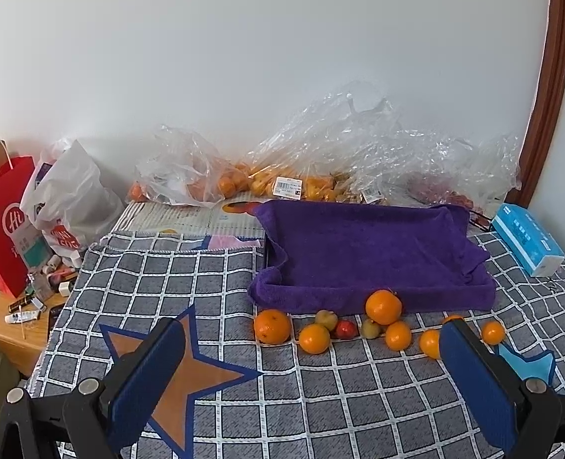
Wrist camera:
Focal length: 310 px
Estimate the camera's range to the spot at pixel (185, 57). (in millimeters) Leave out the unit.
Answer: 526
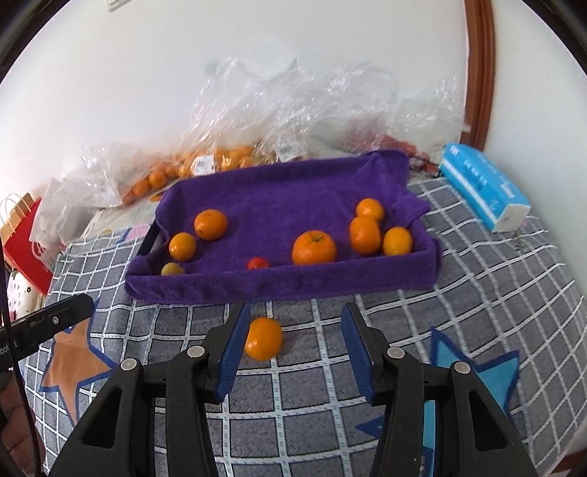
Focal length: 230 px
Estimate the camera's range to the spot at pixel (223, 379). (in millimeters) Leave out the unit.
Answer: 66
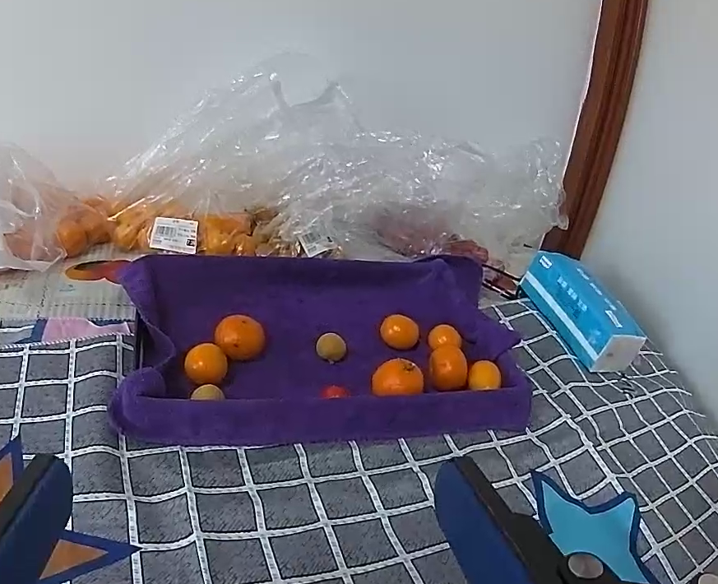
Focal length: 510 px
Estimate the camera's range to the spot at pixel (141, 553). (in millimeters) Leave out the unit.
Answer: 248
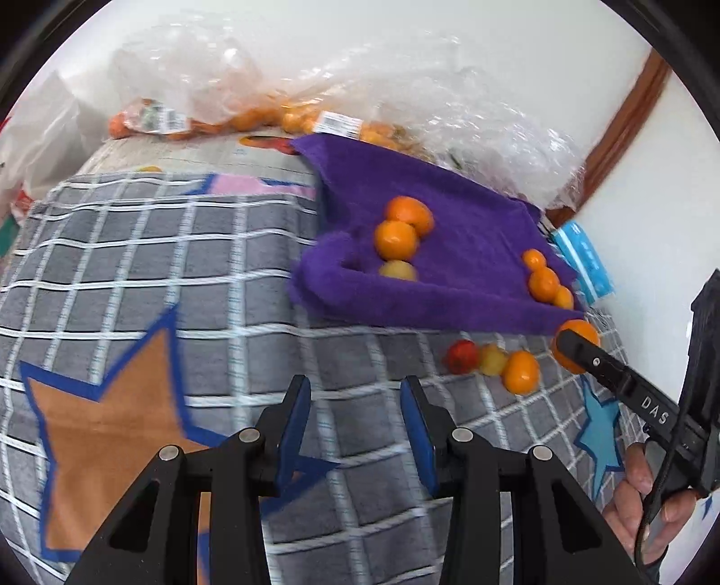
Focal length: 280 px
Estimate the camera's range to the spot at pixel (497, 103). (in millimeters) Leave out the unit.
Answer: 268
